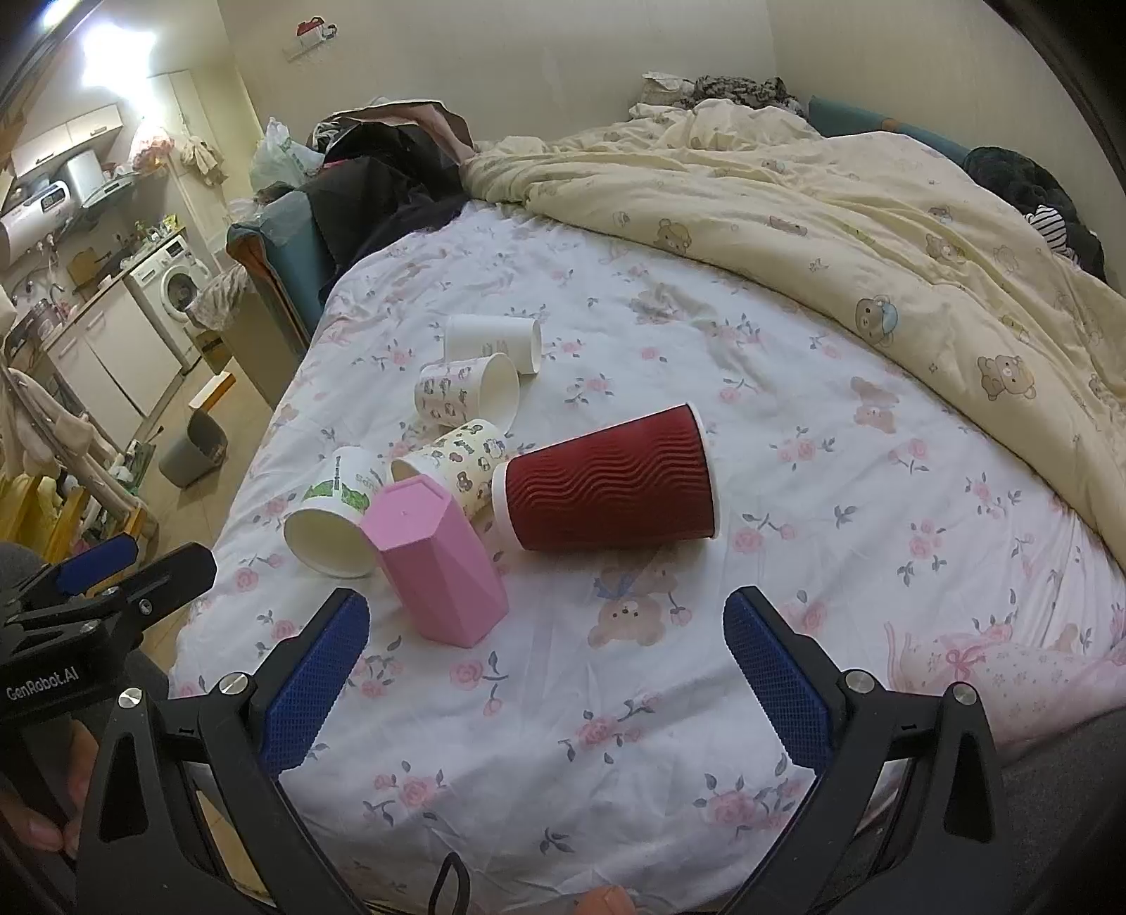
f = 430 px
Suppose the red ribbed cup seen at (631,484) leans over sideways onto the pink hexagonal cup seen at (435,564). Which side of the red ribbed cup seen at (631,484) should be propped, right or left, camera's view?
left
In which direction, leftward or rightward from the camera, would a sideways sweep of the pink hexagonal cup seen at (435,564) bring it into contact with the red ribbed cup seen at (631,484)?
rightward
